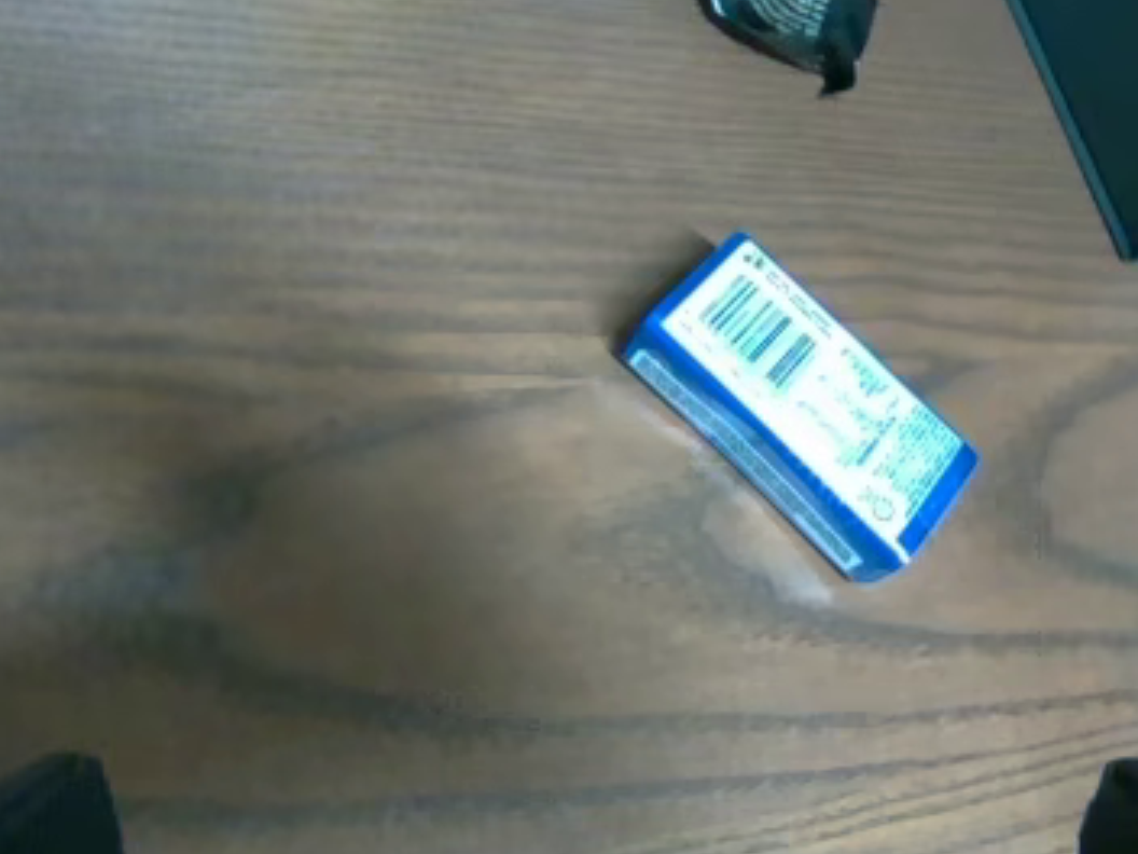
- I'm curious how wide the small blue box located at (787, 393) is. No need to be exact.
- 39 millimeters
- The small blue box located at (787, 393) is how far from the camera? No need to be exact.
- 226 millimeters
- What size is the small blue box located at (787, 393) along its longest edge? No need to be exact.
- 75 millimeters
